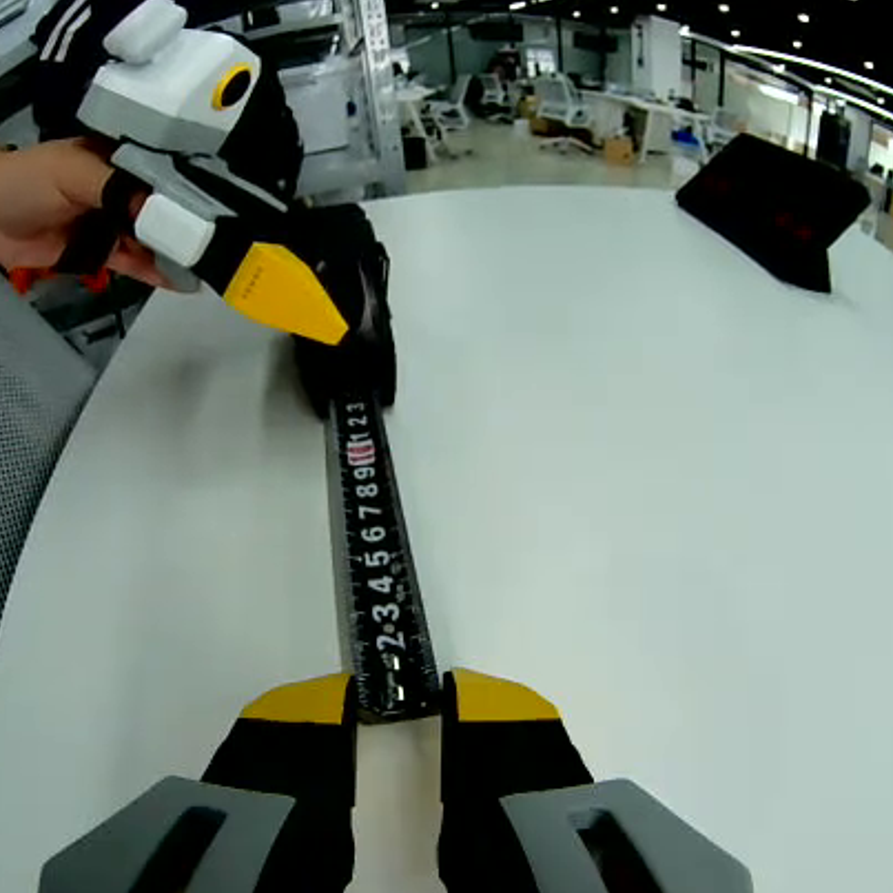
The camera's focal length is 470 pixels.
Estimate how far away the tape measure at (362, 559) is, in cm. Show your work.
Physical size ≈ 2.3 cm
Opposite edges: (335, 564), (409, 551)
Apparent size = √((409 - 335)² + (564 - 551)²) = 75 px
Distance from the camera = focal length · physical size / apparent size = 470 · 2.3 / 75 = 14.4 cm
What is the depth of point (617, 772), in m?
0.101
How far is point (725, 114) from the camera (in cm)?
312.3
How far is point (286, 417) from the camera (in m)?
0.224
